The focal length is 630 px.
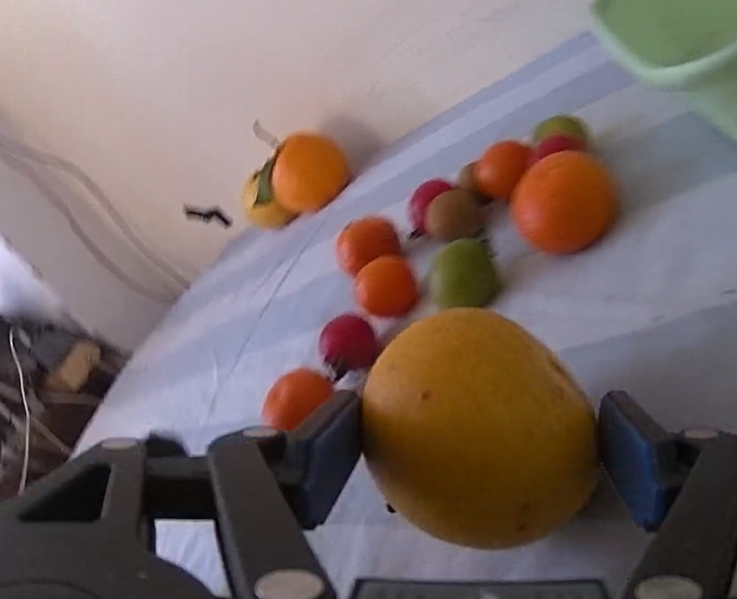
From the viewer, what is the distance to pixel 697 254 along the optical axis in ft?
0.570

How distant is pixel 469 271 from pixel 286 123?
1.651 feet

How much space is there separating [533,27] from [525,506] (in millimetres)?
478

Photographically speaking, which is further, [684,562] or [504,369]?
[504,369]

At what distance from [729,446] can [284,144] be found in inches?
22.77

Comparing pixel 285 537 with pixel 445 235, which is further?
pixel 445 235

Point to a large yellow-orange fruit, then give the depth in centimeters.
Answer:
(481,428), 11.7 centimeters

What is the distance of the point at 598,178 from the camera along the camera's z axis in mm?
209

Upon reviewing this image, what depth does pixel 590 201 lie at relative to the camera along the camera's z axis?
0.680 ft

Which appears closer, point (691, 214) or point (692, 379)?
point (692, 379)

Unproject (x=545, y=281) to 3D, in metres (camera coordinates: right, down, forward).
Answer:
(0.065, -0.006, 0.229)

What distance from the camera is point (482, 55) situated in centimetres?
53.7

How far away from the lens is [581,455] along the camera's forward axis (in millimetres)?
119

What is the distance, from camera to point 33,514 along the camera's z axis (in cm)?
7.3

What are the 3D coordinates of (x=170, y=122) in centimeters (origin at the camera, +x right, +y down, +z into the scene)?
(-25.5, -21.6, 76.3)

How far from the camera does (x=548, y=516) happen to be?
11.8 centimetres

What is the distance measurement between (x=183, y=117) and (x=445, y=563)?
0.699 metres

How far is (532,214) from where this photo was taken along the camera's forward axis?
21.8 cm
